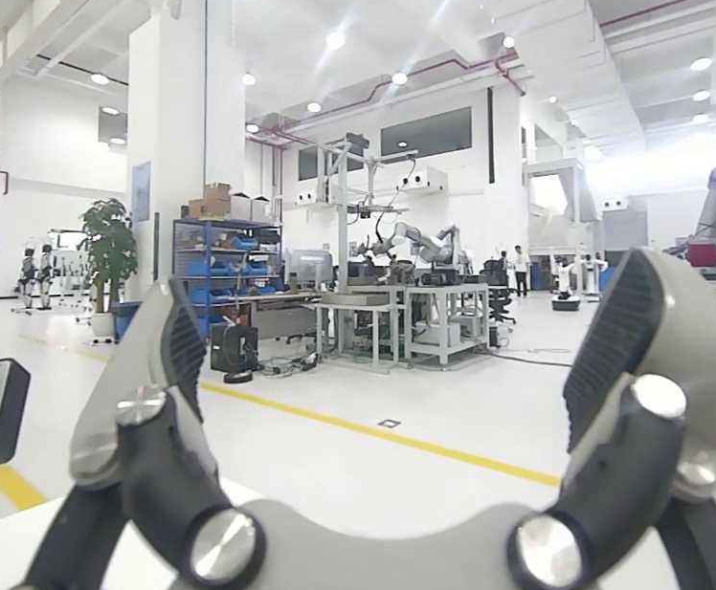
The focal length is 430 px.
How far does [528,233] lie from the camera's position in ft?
22.26

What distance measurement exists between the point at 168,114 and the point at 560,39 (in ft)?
17.47

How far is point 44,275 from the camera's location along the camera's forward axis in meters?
6.28

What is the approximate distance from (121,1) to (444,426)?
617.7cm

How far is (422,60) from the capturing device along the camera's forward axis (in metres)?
6.76

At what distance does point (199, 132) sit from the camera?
5049 millimetres

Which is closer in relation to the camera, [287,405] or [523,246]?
[287,405]

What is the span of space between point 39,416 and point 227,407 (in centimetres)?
113.2

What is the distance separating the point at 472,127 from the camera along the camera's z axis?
688.4 centimetres

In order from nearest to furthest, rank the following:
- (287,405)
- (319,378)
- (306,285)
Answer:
(287,405) < (319,378) < (306,285)

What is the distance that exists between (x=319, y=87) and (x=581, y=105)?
14.552 feet

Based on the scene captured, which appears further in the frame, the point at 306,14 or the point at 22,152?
the point at 22,152

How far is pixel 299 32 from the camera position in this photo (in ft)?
19.79

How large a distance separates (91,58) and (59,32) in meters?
0.55

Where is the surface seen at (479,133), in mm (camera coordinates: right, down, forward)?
(2073, -2771, 6832)

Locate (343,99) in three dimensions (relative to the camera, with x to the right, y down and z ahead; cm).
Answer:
(-24.8, -355.2, 736.9)

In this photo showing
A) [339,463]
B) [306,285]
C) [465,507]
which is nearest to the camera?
[465,507]

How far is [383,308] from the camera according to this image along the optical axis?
4241 mm

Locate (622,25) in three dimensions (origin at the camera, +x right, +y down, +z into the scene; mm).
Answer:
(3847, -3922, 5483)

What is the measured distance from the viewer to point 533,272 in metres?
7.02

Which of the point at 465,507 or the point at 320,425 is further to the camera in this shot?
the point at 320,425

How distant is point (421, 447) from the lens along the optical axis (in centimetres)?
249.9

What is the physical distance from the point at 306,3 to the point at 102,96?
3.63m
